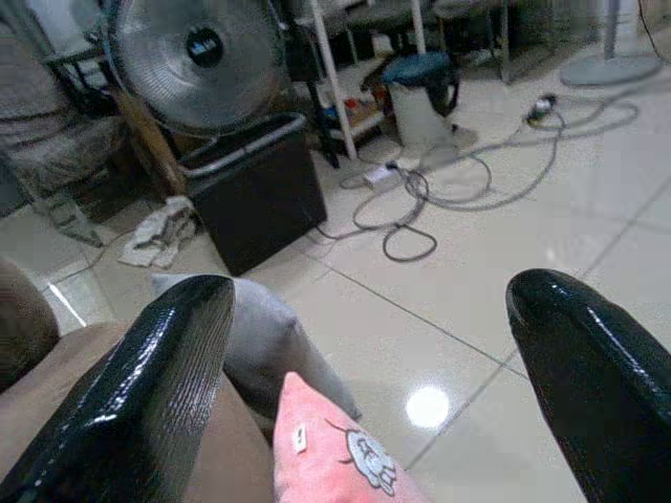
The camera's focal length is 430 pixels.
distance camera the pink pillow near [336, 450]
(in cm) Around 39.7 cm.
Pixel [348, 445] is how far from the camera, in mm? That's 422 mm.
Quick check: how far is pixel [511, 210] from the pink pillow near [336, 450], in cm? Looks like 98.4 cm.
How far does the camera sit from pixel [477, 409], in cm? Estimated at 78.1 cm.
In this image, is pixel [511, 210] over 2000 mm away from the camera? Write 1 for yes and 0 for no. 0
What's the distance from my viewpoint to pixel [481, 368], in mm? Depth: 842 mm.
